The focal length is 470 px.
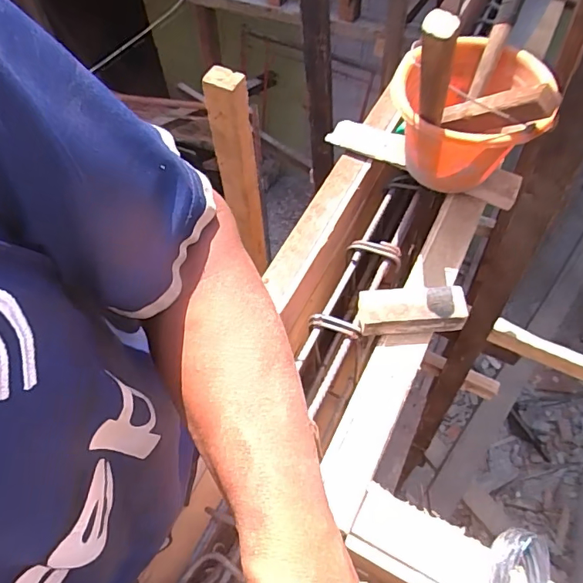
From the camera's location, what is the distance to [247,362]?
241mm

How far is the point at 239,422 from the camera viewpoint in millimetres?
227

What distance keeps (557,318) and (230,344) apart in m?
2.611

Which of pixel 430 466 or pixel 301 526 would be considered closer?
pixel 301 526

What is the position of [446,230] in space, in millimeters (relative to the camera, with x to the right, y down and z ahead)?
(265, -105, 801)

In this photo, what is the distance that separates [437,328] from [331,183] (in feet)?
1.100

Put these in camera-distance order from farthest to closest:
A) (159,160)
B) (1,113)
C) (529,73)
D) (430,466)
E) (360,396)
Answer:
1. (430,466)
2. (529,73)
3. (360,396)
4. (159,160)
5. (1,113)

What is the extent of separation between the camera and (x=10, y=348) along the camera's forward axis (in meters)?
0.147

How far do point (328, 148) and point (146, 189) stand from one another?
134.7 centimetres

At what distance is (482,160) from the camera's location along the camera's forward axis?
27.91 inches

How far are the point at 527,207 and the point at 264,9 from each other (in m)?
2.243

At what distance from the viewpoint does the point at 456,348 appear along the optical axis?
1.132 meters

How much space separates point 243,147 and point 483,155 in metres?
0.483

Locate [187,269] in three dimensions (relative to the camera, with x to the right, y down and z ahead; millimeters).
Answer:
(-57, -12, 260)

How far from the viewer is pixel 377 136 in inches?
35.45

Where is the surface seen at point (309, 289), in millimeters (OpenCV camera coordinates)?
(33, -3, 850)

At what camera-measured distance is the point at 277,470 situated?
21.5 centimetres

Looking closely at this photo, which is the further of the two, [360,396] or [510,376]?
[510,376]

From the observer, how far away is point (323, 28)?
1125 millimetres

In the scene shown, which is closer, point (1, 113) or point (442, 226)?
point (1, 113)

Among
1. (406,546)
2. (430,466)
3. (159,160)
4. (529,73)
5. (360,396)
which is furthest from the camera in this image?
(430,466)

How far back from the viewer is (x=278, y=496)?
0.209 metres

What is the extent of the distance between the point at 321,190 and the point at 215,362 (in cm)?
65.2
